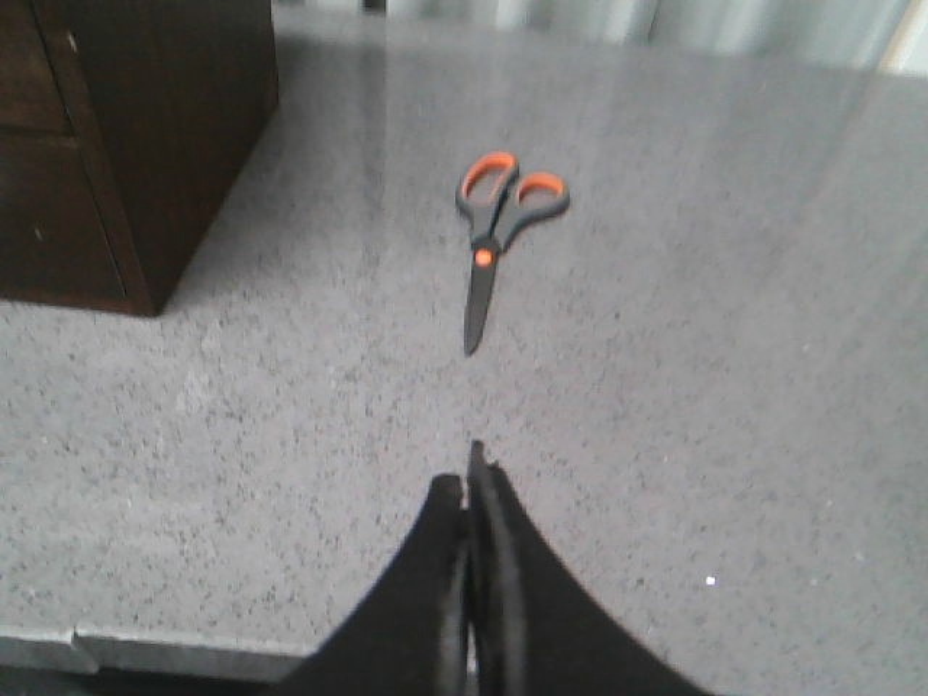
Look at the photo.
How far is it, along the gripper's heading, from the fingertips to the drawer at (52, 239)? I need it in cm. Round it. 25
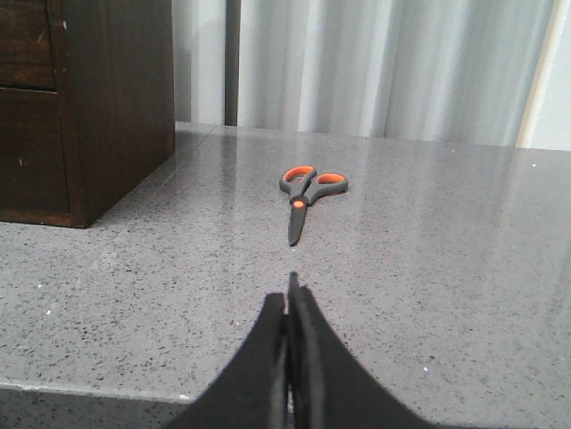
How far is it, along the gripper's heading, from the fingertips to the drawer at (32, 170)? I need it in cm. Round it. 24
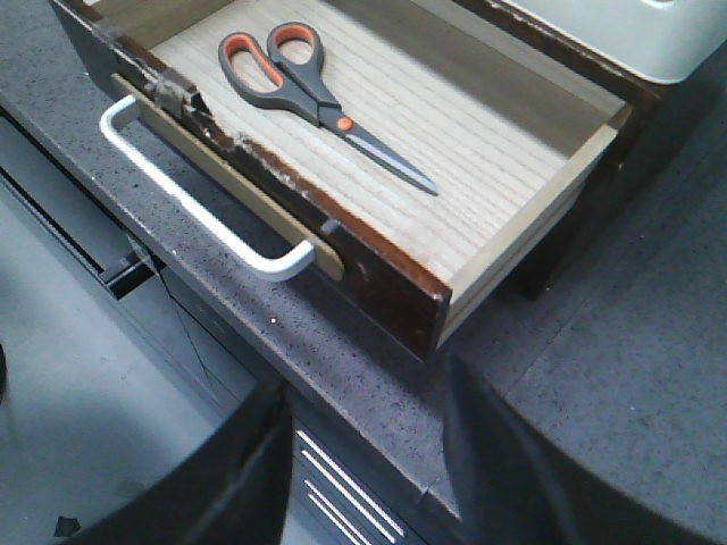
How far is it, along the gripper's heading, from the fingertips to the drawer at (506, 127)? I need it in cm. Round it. 29
